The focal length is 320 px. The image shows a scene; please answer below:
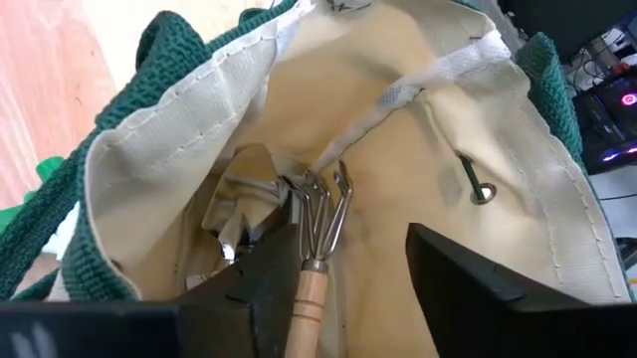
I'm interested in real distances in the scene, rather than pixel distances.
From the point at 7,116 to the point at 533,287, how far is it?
244mm

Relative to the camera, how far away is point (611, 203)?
6.380 feet

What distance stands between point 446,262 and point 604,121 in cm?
242.4

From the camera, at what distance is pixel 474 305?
0.217ft

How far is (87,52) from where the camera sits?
201 mm

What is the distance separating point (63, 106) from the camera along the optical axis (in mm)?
184

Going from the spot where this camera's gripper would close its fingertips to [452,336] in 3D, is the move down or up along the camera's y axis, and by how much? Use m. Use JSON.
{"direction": "down", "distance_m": 0.019}

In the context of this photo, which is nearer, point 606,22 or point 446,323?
point 446,323

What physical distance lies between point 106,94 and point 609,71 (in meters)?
2.552

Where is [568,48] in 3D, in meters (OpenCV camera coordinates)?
(1.409, -0.751, 1.798)

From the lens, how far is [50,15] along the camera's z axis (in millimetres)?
200

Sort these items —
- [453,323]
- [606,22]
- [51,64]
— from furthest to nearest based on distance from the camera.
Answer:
[606,22], [51,64], [453,323]

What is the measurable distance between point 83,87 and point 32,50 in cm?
3.4

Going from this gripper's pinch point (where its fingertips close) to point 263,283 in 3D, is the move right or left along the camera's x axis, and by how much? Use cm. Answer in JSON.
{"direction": "left", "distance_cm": 2.2}

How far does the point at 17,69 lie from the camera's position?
0.597ft

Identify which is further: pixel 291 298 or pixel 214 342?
pixel 291 298

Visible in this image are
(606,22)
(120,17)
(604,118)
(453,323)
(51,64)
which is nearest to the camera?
(453,323)

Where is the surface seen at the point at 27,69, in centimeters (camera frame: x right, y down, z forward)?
(-16.9, -6.5, 18.4)

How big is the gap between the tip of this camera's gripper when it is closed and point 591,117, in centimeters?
242.3

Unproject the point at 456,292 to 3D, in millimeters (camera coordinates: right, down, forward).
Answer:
(31, 26, 73)

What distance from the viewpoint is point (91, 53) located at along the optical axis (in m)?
0.202

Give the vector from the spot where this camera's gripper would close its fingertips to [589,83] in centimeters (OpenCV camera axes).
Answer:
(165.2, -62.1, 184.7)

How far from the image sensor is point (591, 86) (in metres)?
1.923

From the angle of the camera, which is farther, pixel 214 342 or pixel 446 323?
pixel 446 323

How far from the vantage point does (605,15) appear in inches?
63.33

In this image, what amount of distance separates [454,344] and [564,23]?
2251mm

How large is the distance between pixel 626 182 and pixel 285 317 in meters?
2.872
